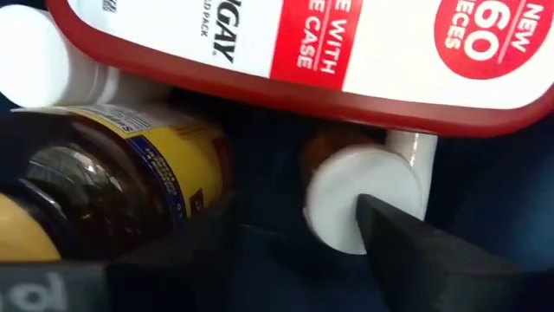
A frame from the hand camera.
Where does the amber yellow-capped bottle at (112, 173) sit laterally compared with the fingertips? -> That's 5.5 cm to the left.
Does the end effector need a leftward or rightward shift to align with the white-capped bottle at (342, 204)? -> Right!
